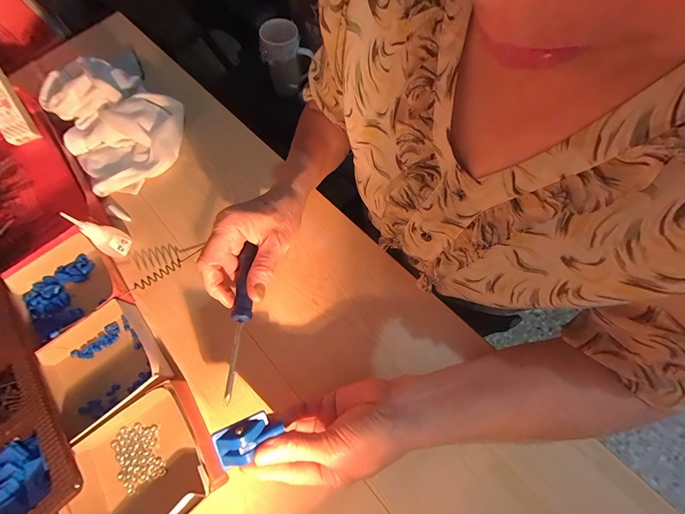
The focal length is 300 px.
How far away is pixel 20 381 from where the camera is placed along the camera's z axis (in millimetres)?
353

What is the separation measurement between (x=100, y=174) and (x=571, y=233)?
22.39 inches

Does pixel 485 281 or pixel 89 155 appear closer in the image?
pixel 485 281

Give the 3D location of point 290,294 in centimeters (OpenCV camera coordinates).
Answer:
(-6.6, 4.8, 37.3)

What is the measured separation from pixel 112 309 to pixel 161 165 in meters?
0.222

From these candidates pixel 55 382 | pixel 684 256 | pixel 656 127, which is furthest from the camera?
pixel 55 382

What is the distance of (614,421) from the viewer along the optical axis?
0.811ft

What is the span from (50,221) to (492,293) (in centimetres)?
58.9

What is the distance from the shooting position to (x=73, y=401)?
34.1 cm

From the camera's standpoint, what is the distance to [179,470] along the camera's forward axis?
30.8cm

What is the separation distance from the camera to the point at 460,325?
34.9 centimetres

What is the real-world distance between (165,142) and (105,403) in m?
0.354

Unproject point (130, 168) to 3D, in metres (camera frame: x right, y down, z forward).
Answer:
(-0.308, -0.128, 0.430)

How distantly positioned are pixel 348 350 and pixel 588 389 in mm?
221

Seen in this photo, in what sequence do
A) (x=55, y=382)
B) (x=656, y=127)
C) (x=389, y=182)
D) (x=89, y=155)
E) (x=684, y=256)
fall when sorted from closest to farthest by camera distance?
(x=656, y=127)
(x=684, y=256)
(x=389, y=182)
(x=55, y=382)
(x=89, y=155)

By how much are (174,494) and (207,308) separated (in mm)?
189

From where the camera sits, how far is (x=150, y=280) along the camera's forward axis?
373 mm

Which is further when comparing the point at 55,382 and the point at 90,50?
the point at 90,50

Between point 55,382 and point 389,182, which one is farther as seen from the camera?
point 55,382

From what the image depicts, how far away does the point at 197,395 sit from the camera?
33.6cm

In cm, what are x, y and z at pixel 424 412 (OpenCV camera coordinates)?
(6.9, 13.2, 25.1)

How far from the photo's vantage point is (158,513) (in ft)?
0.965

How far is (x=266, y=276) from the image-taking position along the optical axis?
276mm
